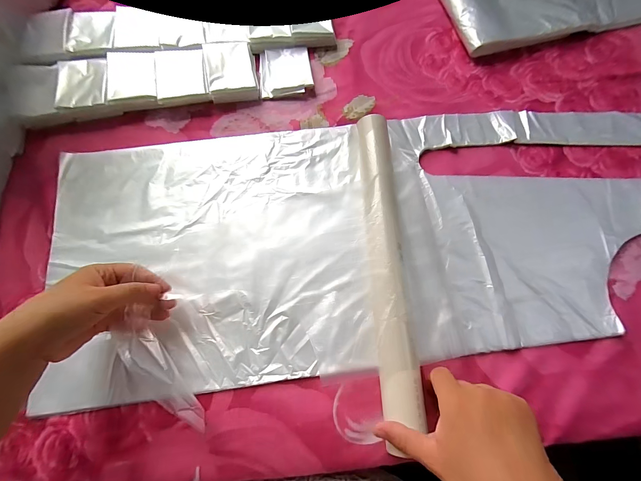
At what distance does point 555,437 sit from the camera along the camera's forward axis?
291 millimetres

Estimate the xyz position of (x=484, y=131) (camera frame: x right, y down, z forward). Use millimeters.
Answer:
(220, -146, 401)

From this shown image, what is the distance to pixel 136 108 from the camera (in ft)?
1.321

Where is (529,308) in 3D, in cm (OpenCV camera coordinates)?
(22.9, 7.4, 32.8)

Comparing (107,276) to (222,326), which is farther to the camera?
(222,326)

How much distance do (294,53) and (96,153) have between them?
0.995 feet

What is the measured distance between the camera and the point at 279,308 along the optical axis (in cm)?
32.9

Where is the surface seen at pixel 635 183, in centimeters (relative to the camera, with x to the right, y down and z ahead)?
(39.4, -7.1, 37.4)

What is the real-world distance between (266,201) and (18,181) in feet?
0.997

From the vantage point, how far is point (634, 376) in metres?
0.304

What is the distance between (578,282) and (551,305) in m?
0.044

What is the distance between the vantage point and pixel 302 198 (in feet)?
1.222

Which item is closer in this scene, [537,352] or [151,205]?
[537,352]

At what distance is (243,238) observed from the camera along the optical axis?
34.8 centimetres

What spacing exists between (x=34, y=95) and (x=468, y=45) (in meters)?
0.601

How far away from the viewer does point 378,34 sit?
18.18 inches

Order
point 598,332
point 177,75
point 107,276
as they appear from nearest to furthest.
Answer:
point 107,276, point 598,332, point 177,75

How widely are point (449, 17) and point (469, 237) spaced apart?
0.360m

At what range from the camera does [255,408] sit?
11.86 inches

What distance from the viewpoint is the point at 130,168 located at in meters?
0.381

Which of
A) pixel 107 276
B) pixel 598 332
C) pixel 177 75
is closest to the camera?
pixel 107 276

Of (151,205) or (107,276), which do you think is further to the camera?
(151,205)

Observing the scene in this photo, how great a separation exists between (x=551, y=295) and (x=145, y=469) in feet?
1.483
